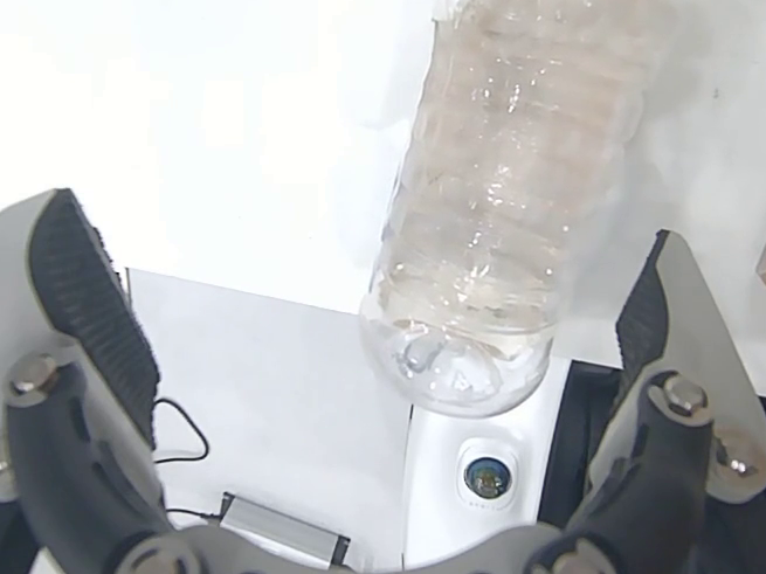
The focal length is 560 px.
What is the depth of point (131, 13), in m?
0.221
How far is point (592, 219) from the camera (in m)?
0.168
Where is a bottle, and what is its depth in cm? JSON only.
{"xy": [557, 11], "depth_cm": 13.8}
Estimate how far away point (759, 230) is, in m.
0.200
